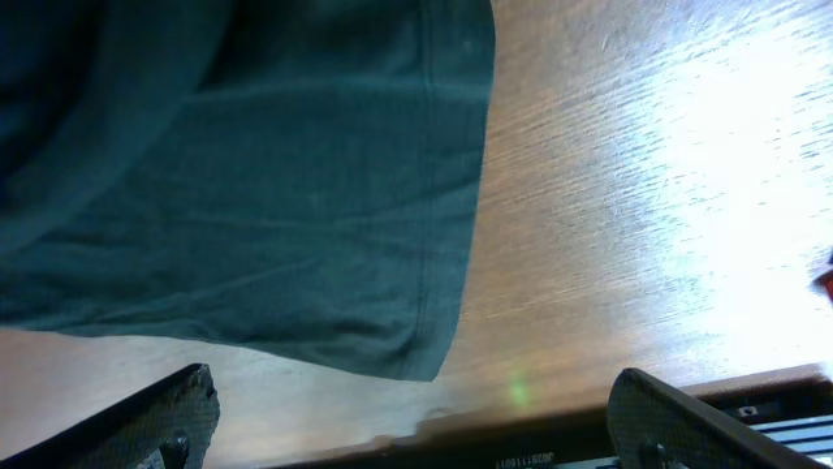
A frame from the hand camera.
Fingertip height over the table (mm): 115
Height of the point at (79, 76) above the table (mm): 0
